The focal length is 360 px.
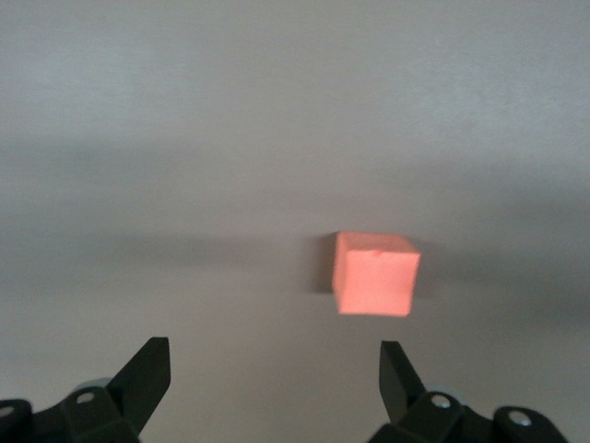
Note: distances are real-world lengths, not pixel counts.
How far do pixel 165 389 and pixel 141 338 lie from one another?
273mm

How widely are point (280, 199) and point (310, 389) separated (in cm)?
22.2

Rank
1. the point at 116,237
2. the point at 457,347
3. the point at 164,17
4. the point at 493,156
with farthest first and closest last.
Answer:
the point at 457,347, the point at 116,237, the point at 493,156, the point at 164,17

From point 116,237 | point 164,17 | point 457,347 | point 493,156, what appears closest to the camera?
point 164,17

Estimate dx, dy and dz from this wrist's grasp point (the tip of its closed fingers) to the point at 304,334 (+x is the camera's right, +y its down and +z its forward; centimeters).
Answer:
(1.8, 5.6, 22.4)

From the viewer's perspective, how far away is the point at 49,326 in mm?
386

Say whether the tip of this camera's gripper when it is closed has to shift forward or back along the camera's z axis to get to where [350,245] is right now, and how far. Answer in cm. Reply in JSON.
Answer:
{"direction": "forward", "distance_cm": 15.1}

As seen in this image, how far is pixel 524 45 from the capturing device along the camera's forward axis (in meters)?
0.31

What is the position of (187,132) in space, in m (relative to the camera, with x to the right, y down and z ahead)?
(-0.102, -0.086, 0.331)

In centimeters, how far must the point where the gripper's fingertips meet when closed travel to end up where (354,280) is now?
15.8

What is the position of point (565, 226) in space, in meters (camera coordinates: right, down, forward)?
(0.268, 0.001, 0.355)

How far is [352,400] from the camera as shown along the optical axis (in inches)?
16.16

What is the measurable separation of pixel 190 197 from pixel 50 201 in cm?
14.0

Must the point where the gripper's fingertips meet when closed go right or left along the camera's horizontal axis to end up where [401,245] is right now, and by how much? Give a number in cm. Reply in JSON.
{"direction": "right", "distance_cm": 10.6}

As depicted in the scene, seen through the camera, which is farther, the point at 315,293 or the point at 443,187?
the point at 315,293

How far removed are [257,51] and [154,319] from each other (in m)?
0.29

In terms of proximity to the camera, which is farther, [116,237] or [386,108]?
[116,237]

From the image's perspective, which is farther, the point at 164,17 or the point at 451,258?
the point at 451,258

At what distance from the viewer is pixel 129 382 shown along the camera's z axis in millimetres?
115

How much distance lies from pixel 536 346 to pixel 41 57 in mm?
571

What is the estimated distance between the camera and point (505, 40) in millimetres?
309

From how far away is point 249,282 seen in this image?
0.37 meters

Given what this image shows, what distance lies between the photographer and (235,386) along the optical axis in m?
0.41

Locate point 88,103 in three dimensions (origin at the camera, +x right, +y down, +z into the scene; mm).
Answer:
(-191, -111, 324)

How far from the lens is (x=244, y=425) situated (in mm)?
421

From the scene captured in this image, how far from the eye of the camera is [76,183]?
0.34m

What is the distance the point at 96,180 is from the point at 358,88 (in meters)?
0.26
